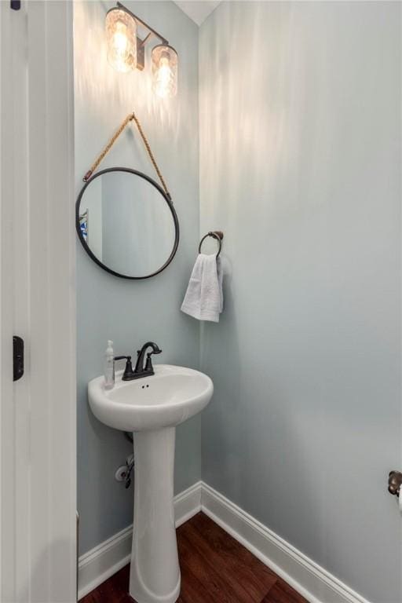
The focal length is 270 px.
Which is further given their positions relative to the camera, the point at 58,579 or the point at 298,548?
the point at 298,548

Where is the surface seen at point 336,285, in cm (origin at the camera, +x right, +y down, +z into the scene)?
(50, -6, 102)

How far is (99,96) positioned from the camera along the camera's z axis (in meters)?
1.14

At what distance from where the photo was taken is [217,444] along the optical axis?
1491 mm

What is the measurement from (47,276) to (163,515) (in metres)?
1.07

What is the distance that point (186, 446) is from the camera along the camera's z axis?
4.96 feet

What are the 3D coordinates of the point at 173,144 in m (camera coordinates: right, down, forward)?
(-0.14, -0.81, 1.42)

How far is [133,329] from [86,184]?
646 mm

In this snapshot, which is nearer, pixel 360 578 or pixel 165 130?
pixel 360 578

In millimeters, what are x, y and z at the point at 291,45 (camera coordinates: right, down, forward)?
(371, -1045, 1124)

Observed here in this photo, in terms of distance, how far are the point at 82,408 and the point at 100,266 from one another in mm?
588

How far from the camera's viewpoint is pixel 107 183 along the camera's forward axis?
1.18 metres

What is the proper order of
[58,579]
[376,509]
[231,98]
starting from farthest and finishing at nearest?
1. [231,98]
2. [376,509]
3. [58,579]

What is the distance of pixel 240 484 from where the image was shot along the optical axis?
4.47 feet

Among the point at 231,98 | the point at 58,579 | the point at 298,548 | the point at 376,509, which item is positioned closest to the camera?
the point at 58,579

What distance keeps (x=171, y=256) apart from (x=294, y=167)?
676 millimetres

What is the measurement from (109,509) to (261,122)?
72.6 inches

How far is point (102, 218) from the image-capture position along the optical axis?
118 cm

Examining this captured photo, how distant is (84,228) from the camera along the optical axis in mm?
1129

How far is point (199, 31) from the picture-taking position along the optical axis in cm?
153

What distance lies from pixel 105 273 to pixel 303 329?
0.86 m

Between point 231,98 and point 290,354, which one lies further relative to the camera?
point 231,98

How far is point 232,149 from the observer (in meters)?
1.37
